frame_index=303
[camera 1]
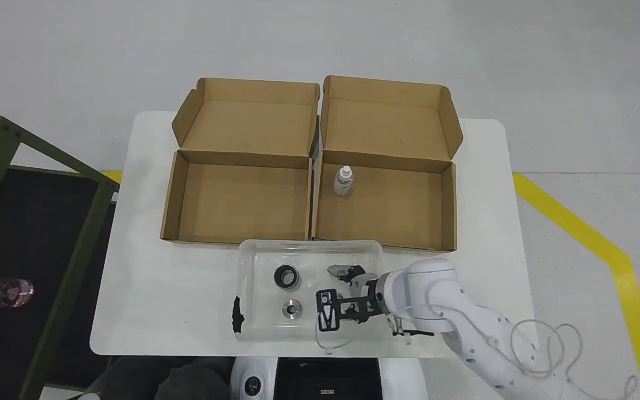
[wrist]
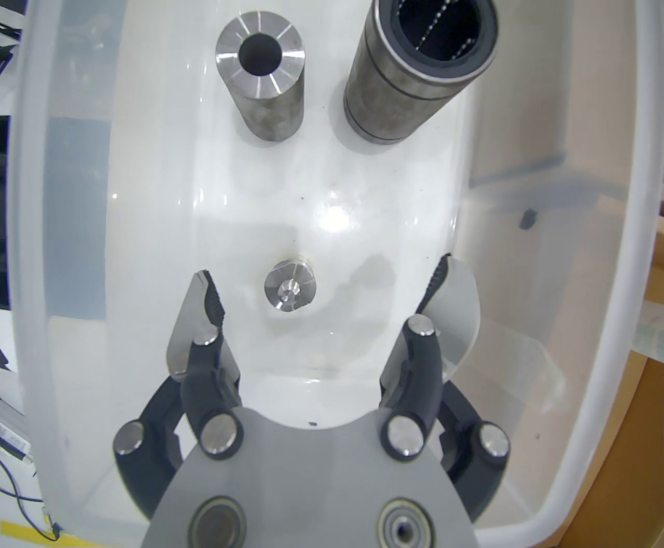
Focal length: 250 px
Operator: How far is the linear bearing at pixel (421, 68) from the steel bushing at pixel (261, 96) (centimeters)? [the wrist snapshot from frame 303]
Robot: 6.5
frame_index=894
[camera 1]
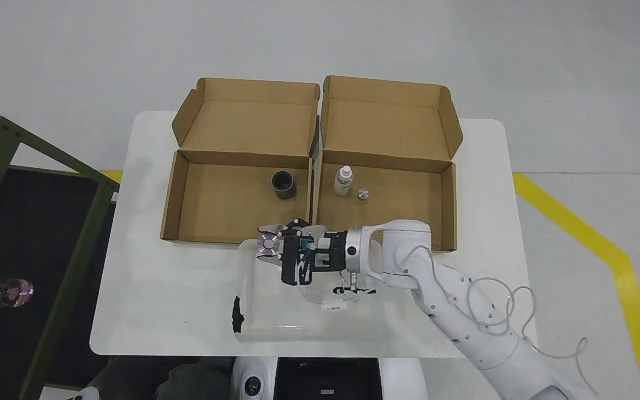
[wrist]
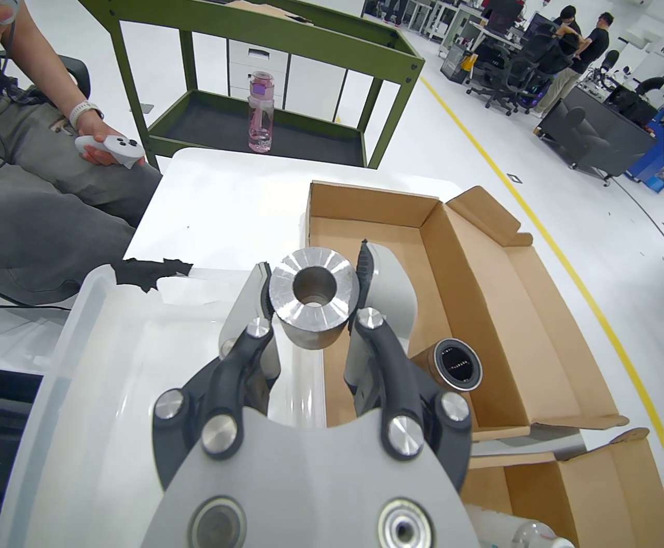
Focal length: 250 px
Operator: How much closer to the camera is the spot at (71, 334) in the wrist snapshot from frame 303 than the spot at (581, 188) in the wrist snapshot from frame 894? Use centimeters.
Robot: 209.8
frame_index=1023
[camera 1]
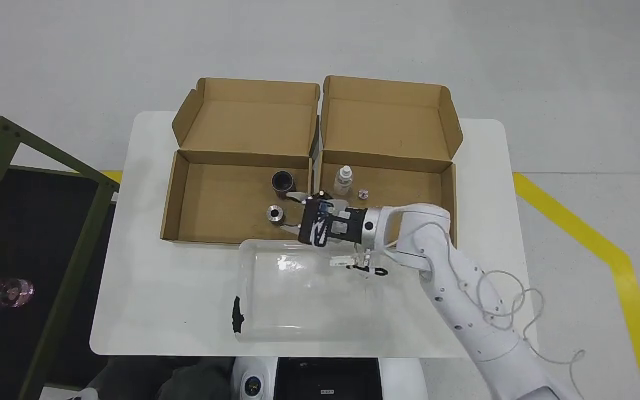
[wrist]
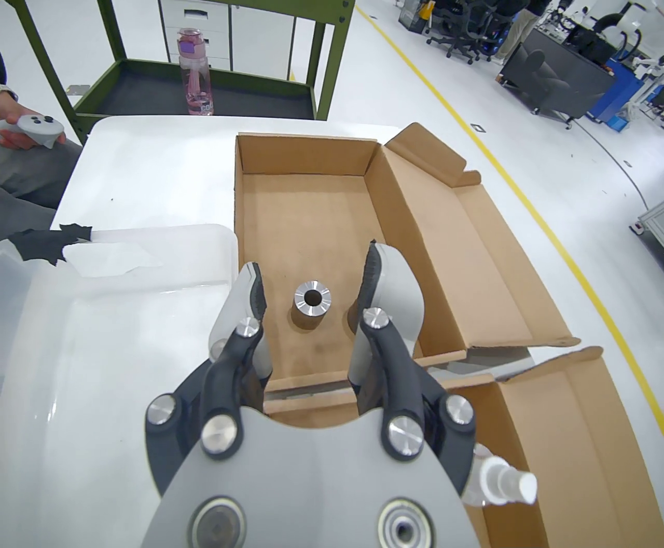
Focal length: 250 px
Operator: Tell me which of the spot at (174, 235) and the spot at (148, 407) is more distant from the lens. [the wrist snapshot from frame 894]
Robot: spot at (174, 235)
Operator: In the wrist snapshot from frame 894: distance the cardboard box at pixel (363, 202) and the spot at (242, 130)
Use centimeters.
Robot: 69.3
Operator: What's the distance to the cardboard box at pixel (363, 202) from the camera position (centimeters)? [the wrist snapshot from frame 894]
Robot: 39.1
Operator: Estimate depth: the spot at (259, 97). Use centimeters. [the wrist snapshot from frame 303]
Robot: 10.3
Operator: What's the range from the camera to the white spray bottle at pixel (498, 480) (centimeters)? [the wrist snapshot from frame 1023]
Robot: 13.2
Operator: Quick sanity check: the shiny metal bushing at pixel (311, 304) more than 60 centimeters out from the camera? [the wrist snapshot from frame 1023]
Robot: No.
